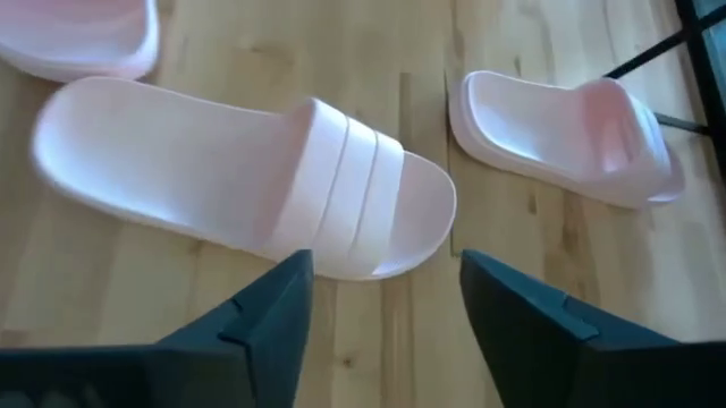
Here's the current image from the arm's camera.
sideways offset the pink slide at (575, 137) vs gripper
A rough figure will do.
right by 18 cm
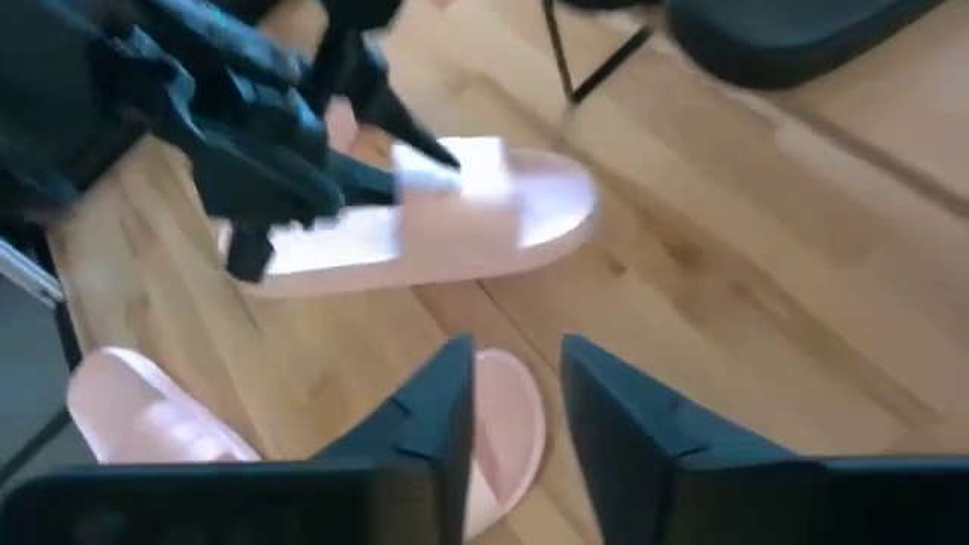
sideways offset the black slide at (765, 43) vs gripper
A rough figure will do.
right by 9 cm
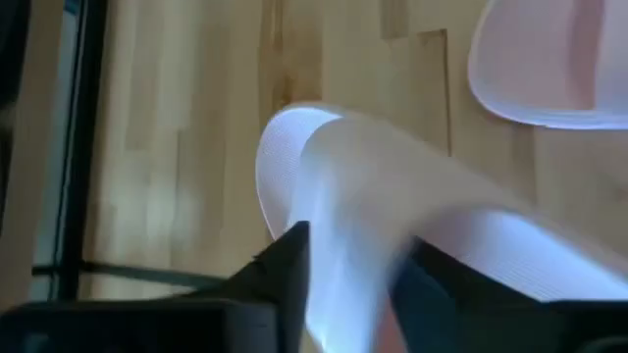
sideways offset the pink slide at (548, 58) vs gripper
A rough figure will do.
right by 12 cm
